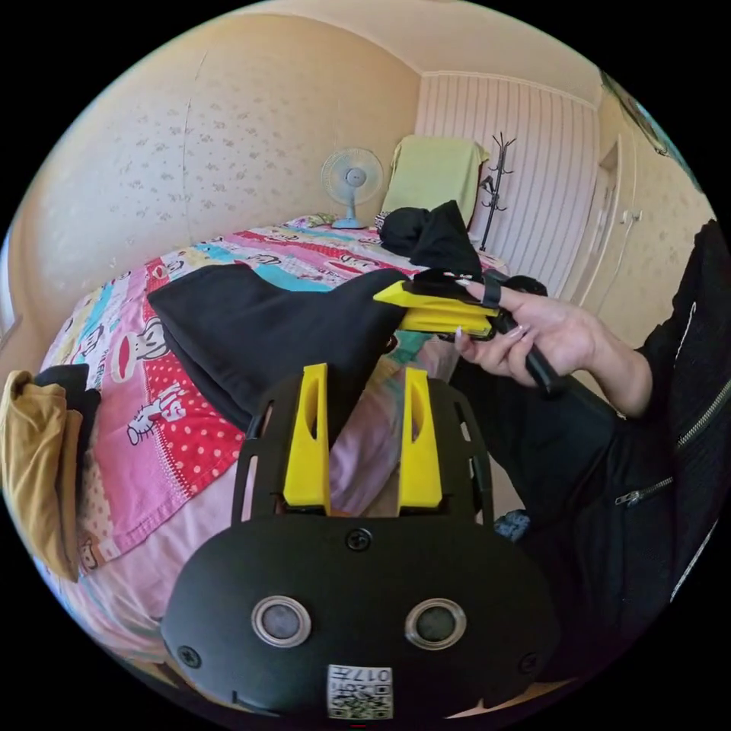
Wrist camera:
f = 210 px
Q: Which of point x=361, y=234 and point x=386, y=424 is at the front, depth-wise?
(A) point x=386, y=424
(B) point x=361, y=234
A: (A) point x=386, y=424
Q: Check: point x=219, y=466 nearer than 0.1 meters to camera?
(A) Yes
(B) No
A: (B) No
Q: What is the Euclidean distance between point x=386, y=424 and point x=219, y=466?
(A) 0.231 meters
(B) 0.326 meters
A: (A) 0.231 meters
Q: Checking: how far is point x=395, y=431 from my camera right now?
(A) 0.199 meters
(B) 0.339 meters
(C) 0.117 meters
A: (B) 0.339 meters
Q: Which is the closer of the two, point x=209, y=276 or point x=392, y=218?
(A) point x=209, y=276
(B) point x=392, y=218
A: (A) point x=209, y=276
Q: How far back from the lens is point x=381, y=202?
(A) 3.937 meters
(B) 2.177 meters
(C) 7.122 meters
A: (B) 2.177 meters
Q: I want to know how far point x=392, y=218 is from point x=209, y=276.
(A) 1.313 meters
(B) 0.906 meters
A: (B) 0.906 meters
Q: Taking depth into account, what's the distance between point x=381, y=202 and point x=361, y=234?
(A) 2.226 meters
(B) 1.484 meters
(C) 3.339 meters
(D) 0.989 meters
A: (B) 1.484 meters
